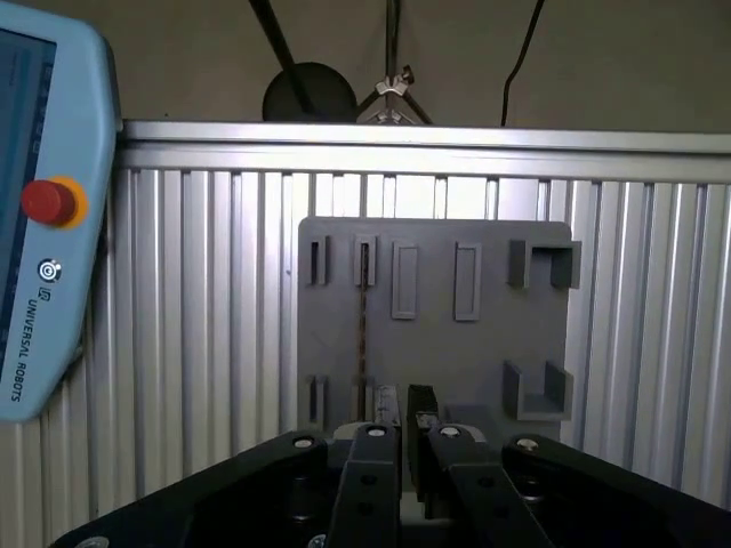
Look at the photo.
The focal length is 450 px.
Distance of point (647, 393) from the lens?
About 35 centimetres from the camera.

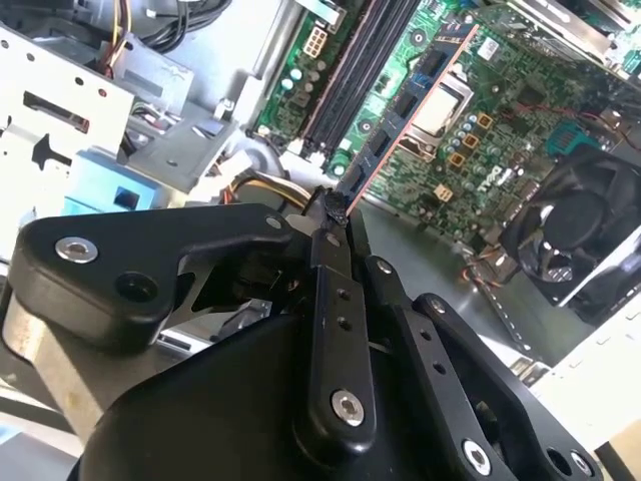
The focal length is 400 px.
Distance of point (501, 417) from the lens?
About 9 centimetres from the camera.

